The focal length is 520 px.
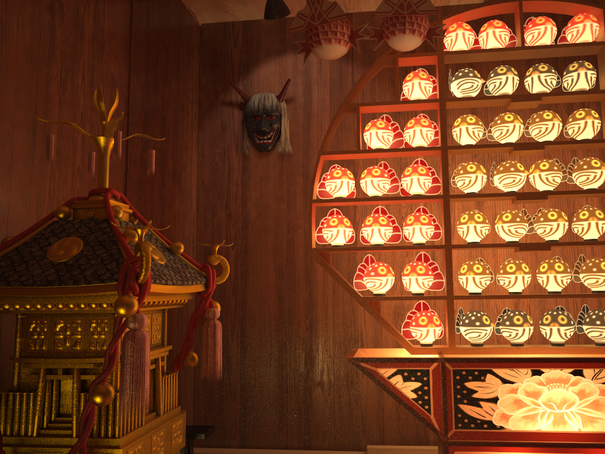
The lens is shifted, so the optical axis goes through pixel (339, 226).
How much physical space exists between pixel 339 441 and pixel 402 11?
218 cm

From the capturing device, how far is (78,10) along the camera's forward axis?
6.45 feet

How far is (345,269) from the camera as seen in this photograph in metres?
2.94

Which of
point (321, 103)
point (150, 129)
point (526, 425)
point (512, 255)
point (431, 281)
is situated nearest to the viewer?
point (526, 425)

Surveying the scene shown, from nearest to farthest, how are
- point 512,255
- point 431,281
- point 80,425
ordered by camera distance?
1. point 80,425
2. point 431,281
3. point 512,255

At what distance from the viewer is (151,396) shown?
1490mm

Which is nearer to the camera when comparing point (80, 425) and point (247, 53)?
point (80, 425)

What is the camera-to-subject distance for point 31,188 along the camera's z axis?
168cm

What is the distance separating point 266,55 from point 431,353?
2.00 metres

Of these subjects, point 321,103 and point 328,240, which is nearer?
point 328,240

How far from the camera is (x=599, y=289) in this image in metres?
2.21

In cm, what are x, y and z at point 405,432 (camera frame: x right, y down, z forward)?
(35, 110, 281)

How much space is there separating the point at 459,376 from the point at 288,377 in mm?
1147

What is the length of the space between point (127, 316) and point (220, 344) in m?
0.55

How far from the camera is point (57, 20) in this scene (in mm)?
1840

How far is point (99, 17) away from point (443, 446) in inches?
86.7

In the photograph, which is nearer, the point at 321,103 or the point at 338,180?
the point at 338,180

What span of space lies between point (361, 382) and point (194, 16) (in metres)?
2.33

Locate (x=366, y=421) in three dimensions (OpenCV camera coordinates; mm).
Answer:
(146, 1056, 2833)

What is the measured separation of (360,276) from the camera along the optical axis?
7.81ft

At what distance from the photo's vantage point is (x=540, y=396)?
2.04m

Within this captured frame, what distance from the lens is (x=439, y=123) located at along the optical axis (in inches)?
92.4

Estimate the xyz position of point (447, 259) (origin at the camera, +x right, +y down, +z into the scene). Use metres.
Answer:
(0.47, 0.14, 2.27)
